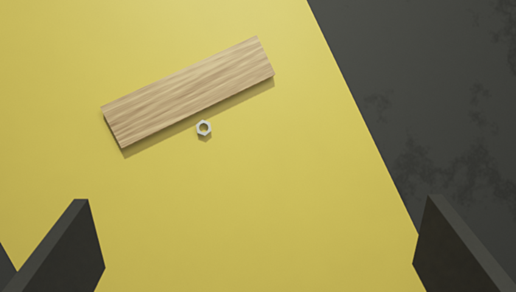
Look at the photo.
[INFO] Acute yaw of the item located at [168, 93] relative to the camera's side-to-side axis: 27°
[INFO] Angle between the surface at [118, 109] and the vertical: 90°
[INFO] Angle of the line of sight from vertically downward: 9°
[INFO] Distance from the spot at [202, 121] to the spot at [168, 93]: 2.9 centimeters
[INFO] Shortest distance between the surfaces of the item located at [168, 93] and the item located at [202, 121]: 0.6 centimeters
